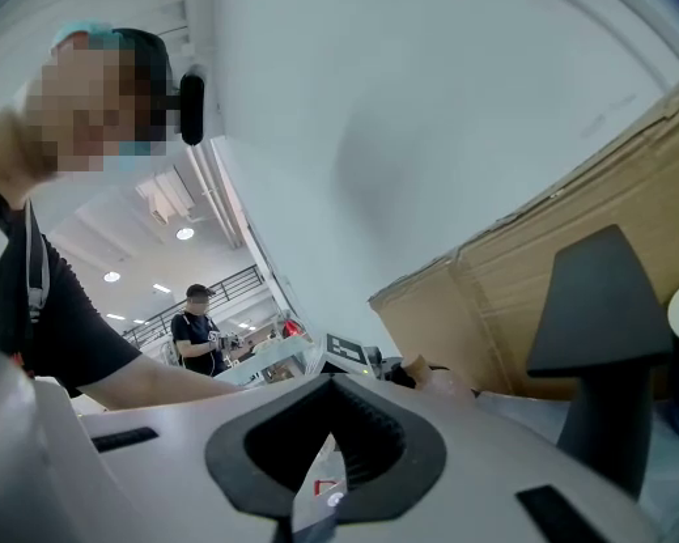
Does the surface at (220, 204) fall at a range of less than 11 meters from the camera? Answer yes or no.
yes
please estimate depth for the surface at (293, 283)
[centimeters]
160.5 centimeters
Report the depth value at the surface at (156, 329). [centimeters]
476.0 centimeters
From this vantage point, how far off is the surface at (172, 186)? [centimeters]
385.2 centimeters
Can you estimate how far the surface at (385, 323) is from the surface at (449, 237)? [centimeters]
30.0 centimeters
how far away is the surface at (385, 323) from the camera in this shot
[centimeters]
48.5 centimeters
